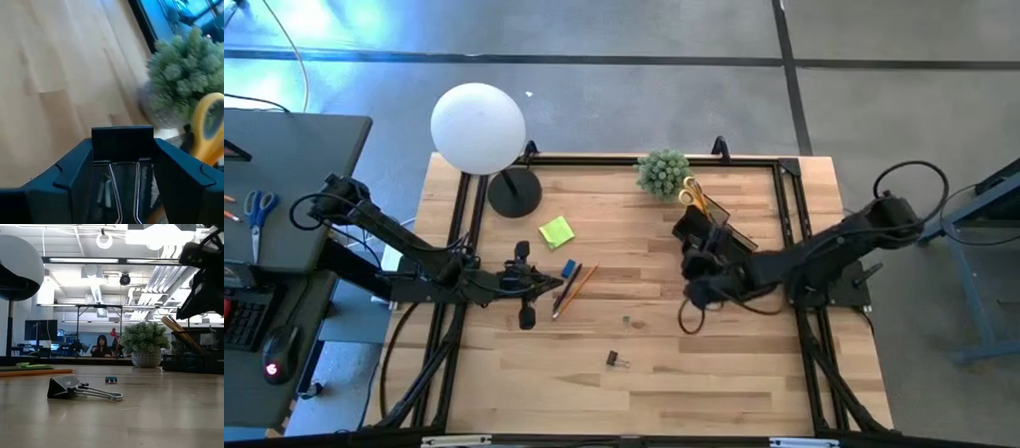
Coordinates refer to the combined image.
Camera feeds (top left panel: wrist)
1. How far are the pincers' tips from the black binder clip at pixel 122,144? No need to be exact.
1 cm
